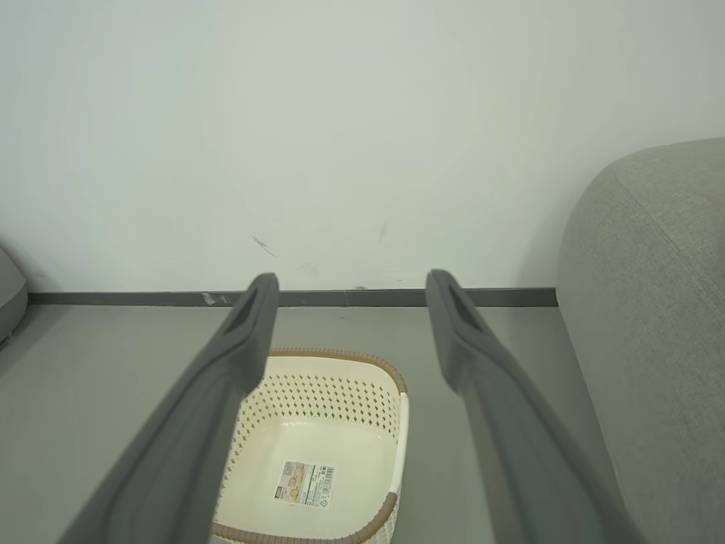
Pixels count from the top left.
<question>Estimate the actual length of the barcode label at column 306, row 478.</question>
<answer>Around 8.0 centimeters long.</answer>
